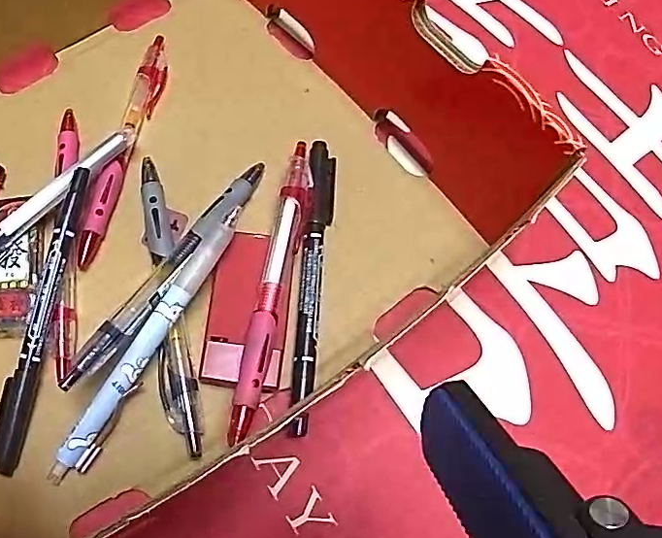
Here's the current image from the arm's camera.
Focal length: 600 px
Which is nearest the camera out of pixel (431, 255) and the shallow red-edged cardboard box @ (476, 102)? shallow red-edged cardboard box @ (476, 102)
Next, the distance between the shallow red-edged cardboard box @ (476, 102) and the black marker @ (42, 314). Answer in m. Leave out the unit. 0.205
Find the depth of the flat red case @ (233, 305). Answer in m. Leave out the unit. 0.251
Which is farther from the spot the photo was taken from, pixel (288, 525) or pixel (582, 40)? pixel (582, 40)
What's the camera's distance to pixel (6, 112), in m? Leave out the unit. 0.283
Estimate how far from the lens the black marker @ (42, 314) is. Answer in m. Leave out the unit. 0.229
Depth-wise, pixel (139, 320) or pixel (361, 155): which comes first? pixel (139, 320)
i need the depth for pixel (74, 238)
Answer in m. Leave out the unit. 0.257
